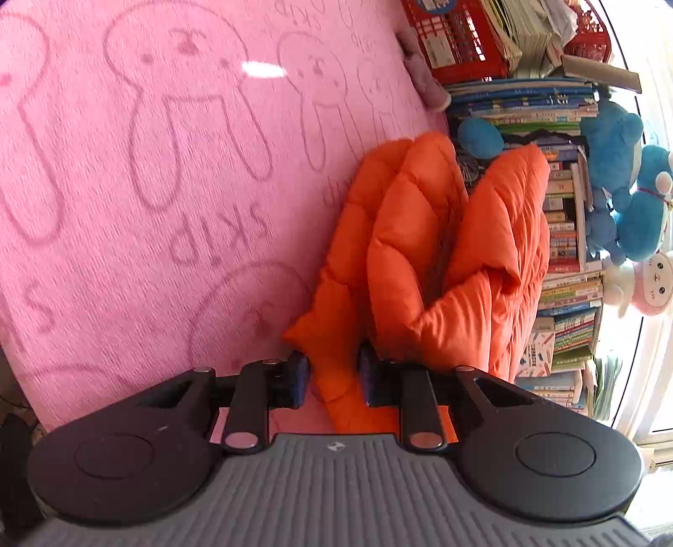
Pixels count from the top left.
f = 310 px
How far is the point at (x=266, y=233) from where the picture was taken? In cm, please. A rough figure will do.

About 15 cm.

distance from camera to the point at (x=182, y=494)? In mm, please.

About 40 mm.

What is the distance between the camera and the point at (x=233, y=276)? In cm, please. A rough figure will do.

About 14 cm.

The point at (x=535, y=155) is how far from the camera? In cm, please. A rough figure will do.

About 16 cm.

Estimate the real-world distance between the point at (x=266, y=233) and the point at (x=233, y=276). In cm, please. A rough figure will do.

About 3 cm.

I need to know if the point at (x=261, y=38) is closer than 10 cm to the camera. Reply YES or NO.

NO.

